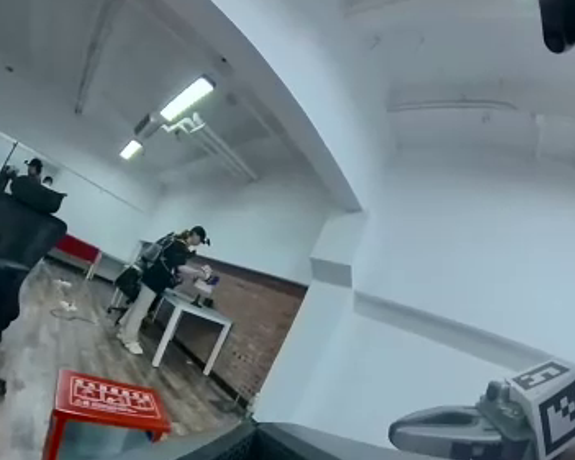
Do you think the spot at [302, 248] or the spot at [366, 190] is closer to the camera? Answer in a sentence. Of the spot at [302, 248] and the spot at [366, 190], the one in front from the camera's view is the spot at [366, 190].
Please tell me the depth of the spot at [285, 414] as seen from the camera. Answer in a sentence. The distance from the camera to the spot at [285, 414] is 1.65 m.
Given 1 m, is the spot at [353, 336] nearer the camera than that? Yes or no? no
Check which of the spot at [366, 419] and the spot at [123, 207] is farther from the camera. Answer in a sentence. In this photo, of the spot at [366, 419] and the spot at [123, 207], the more distant one is the spot at [123, 207].
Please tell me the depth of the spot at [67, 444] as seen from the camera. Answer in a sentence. Relative to the camera, the spot at [67, 444] sits at a depth of 0.42 m.
